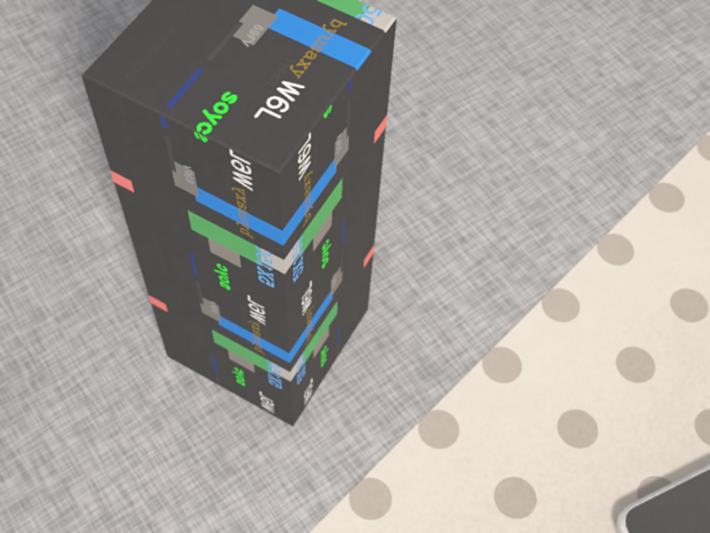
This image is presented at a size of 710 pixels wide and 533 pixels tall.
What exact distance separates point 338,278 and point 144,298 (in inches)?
5.09

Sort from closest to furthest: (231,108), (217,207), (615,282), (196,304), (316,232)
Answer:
(231,108) → (217,207) → (316,232) → (196,304) → (615,282)

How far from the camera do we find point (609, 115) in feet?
1.837

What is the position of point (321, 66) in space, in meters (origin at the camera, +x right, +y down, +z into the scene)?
(-0.010, -0.062, 0.305)

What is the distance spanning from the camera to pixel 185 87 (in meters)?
0.299

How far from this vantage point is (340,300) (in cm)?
42.9

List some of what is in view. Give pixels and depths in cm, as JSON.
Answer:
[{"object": "box", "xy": [250, 179], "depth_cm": 29.7}]

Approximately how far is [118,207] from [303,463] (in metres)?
0.170

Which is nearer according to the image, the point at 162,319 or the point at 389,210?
the point at 162,319

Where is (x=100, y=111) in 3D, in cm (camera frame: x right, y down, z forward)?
(-8.0, -4.9, 31.3)

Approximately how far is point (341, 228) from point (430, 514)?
14.7 cm

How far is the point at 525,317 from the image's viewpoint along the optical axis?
49.3cm

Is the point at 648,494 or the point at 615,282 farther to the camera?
the point at 615,282

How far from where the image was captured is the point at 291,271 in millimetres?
342

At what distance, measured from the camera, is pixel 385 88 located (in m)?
0.343

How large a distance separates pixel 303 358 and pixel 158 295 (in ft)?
0.218

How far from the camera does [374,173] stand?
1.252 ft

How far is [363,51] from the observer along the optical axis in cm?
30.9
